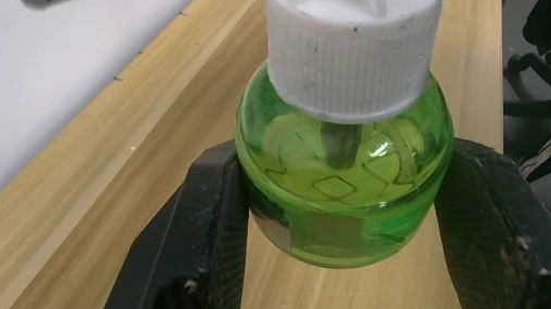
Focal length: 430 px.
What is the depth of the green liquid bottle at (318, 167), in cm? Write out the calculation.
True span ≈ 3.6 cm
Edges: (240, 162), (442, 176)
Span in the image = sqrt((442 - 240)^2 + (176 - 162)^2) = 202 px
Distance from the camera = focal length * true span / span in the image = 430 * 3.6 / 202 = 7.7 cm
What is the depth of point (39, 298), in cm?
20.5
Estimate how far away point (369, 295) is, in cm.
21.8
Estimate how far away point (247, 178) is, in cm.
7.9
